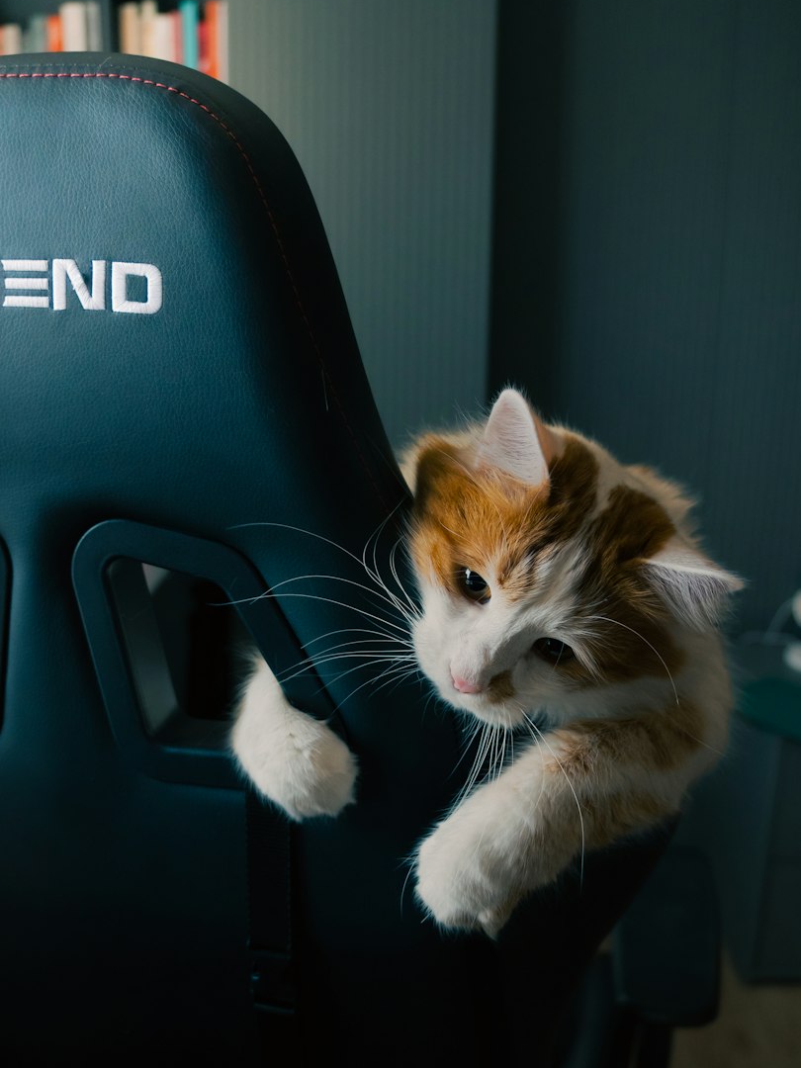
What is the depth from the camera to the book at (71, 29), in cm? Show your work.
Opposite edges: (71, 1), (75, 51)
Physical size across the line of sight ≈ 11.9 cm
Size in the image = √((75 - 71)² + (51 - 1)²) = 50 px
Focal length ≈ 960 px
Depth = focal length × physical size / size in the image = 960 × 11.9 / 50 = 228.5 cm
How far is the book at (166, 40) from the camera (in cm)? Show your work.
Opposite edges: (164, 12), (166, 61)
Physical size across the line of sight ≈ 11.3 cm
Size in the image = √((166 - 164)² + (61 - 12)²) = 49 px
Depth = focal length × physical size / size in the image = 960 × 11.3 / 49 = 221.4 cm
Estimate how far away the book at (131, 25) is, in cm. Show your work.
Opposite edges: (129, 2), (131, 54)
Physical size across the line of sight ≈ 12.4 cm
Size in the image = √((131 - 129)² + (54 - 2)²) = 52 px
Depth = focal length × physical size / size in the image = 960 × 12.4 / 52 = 228.9 cm
